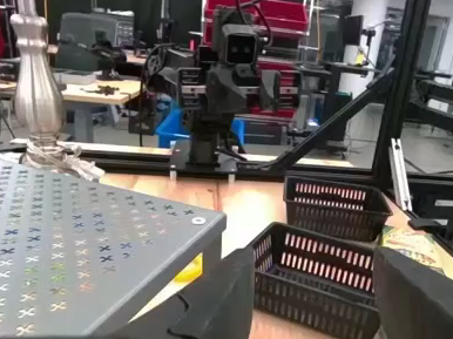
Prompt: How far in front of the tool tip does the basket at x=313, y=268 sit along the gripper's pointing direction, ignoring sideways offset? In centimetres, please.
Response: around 29.6 cm

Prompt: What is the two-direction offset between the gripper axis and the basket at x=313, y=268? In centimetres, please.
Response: 2.7 cm right; 17.1 cm down

